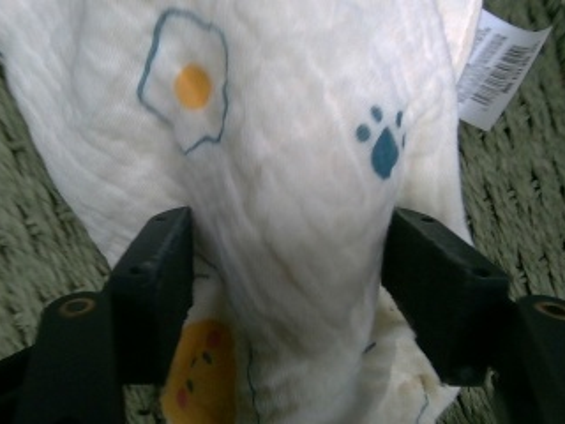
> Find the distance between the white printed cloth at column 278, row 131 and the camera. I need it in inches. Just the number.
3.0
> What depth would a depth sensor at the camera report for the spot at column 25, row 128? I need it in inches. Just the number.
4.5
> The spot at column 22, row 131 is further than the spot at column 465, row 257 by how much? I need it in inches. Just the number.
1.6
